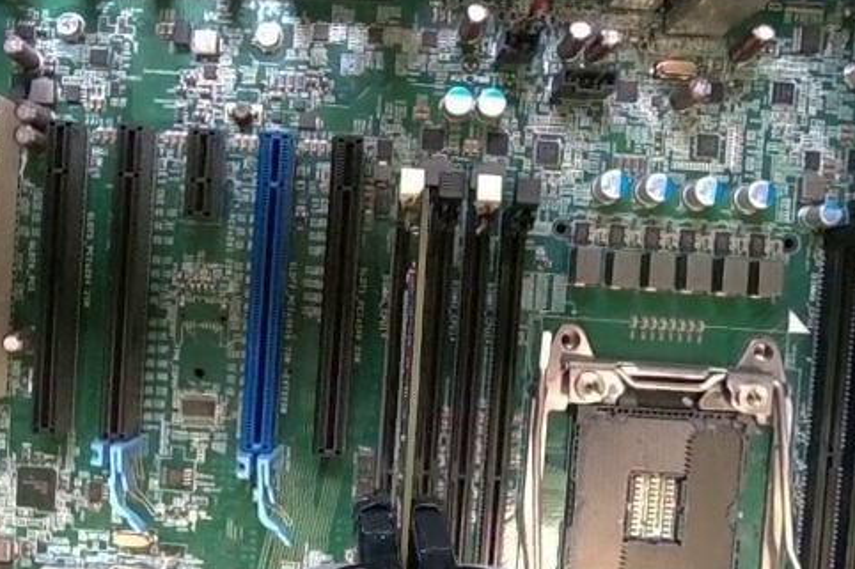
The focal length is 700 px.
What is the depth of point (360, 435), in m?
0.20
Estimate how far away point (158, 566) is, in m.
0.21
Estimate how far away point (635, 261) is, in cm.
19.6
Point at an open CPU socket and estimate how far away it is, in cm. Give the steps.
Position in the image: (655, 497)
Edge pixels: (525, 474), (787, 491)
Apparent span = √((787 - 525)² + (491 - 474)²) = 263 px
Real span ≈ 7.7 cm
Depth = focal length · real span / apparent span = 700 · 7.7 / 263 = 20.5 cm
